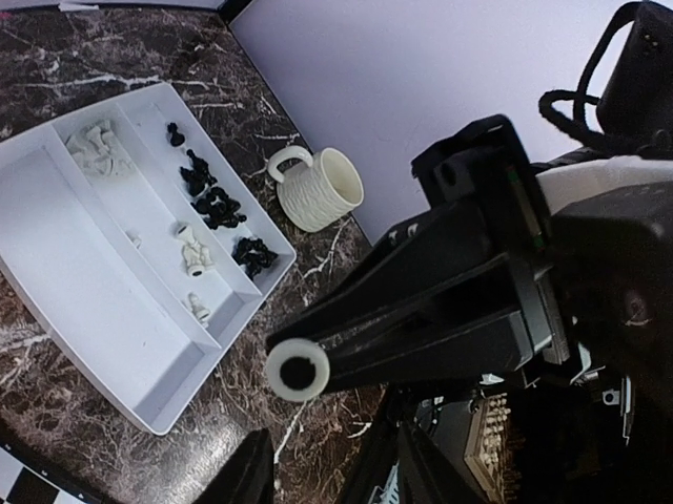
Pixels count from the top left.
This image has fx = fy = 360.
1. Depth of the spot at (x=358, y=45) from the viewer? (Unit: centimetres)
57.0 cm.
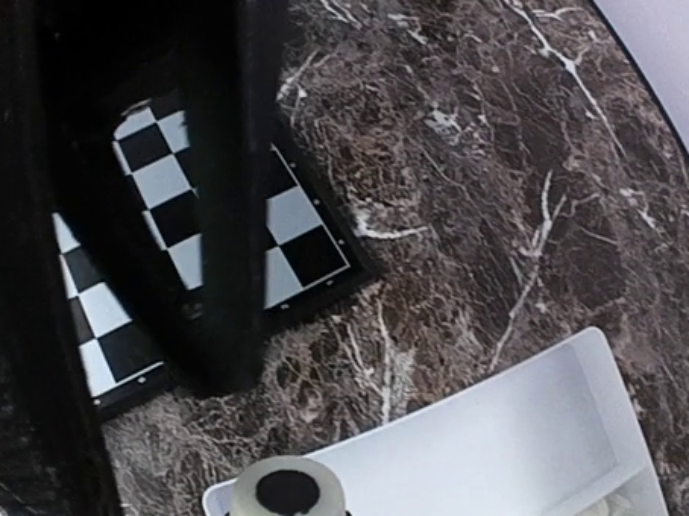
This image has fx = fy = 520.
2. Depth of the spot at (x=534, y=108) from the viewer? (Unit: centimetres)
41.4 cm.
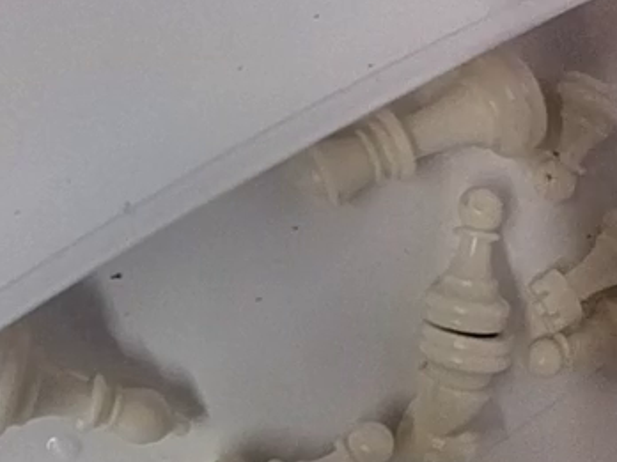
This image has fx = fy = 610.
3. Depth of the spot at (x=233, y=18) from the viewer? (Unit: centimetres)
9.4 cm.
